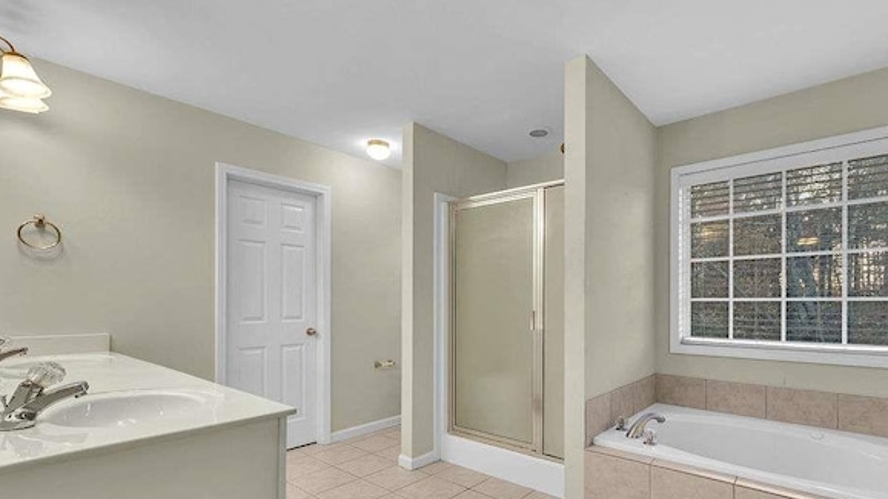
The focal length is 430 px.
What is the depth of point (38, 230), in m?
2.191
